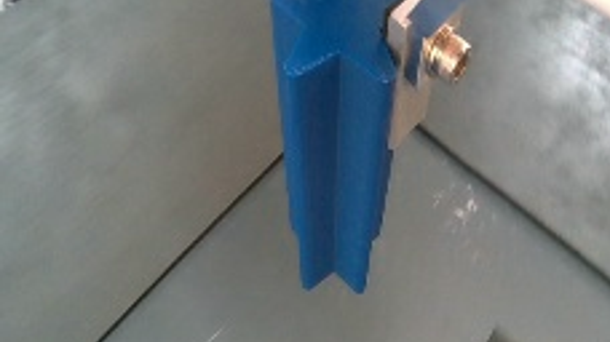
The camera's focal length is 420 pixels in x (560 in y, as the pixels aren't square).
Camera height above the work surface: 355 millimeters
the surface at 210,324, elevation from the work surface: 0 millimeters
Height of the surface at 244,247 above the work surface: 0 millimeters
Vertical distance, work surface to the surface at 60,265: 52 millimeters
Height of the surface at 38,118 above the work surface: 117 millimeters
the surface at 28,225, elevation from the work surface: 79 millimeters
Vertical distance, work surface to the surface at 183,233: 17 millimeters
